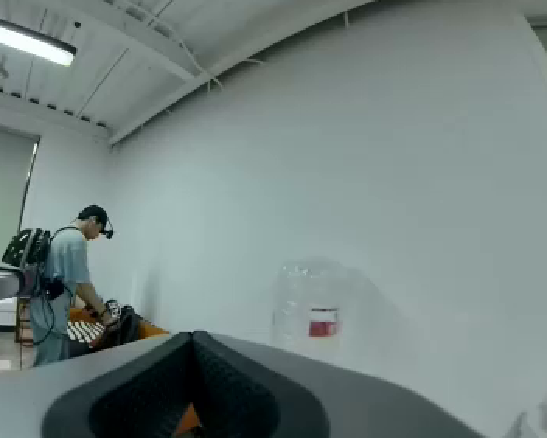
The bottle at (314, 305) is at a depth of 767 millimeters.
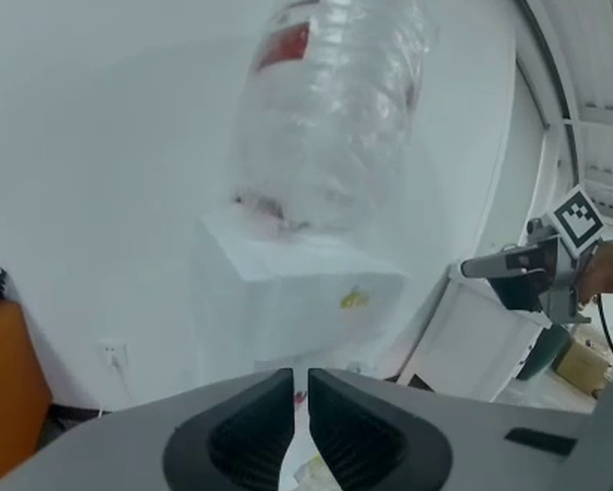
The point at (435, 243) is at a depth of 849 millimeters.
